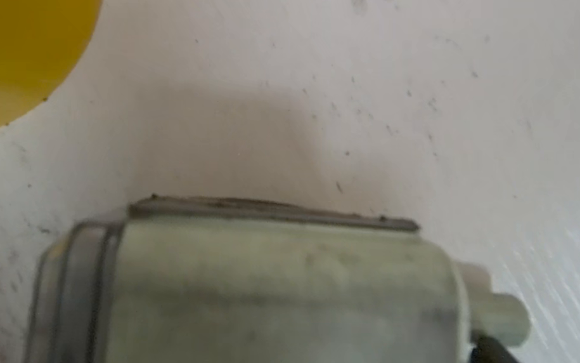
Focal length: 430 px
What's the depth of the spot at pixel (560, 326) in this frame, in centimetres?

Roughly 12.1 centimetres

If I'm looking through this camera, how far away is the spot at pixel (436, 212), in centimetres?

Roughly 11.8 centimetres

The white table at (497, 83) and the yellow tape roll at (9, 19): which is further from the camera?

The white table

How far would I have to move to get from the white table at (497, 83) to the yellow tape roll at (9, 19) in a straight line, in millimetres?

Roughly 119 millimetres

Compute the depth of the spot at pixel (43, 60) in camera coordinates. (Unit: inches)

Roughly 3.8 inches

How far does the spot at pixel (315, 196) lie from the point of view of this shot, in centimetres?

Roughly 11.6 centimetres

